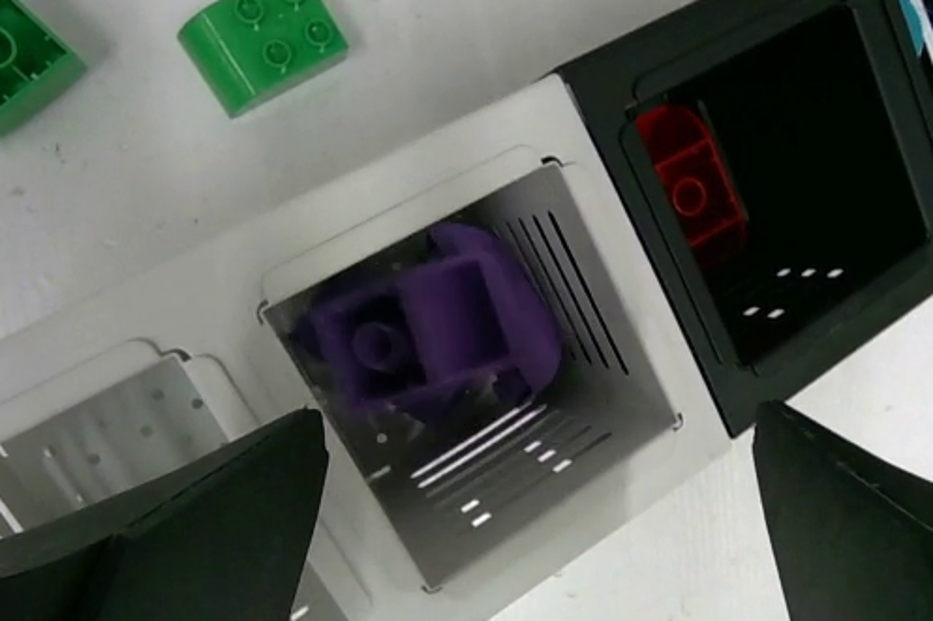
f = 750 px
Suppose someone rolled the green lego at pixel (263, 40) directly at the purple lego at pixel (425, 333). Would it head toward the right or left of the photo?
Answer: right
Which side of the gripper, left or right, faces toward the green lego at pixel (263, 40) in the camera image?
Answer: left
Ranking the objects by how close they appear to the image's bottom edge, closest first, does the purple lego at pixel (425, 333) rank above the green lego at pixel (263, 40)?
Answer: yes
